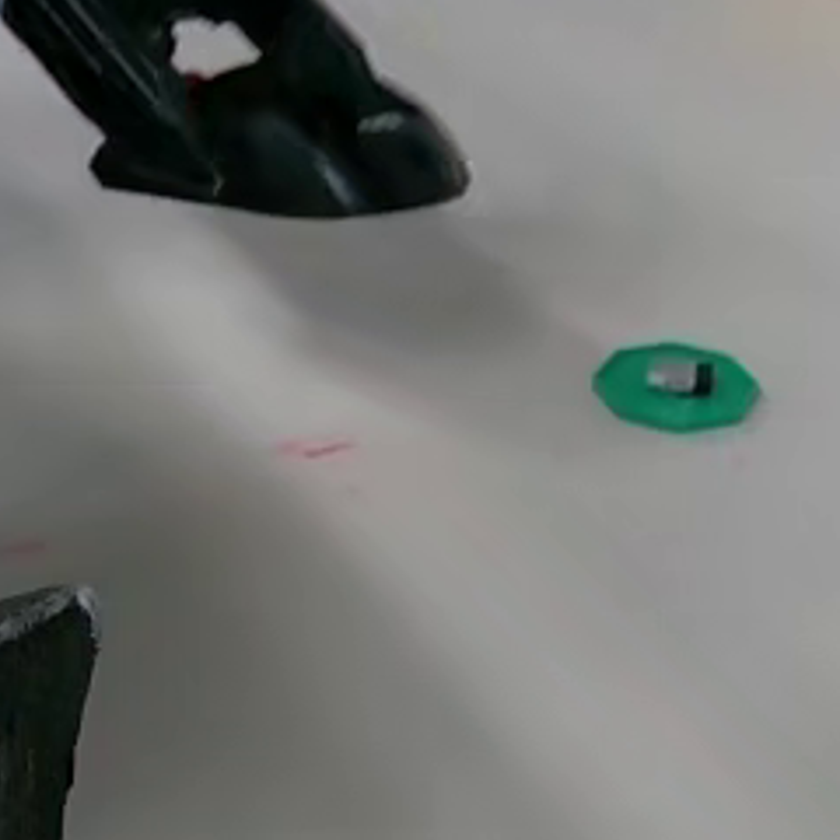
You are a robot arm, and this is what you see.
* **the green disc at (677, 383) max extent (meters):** 0.047
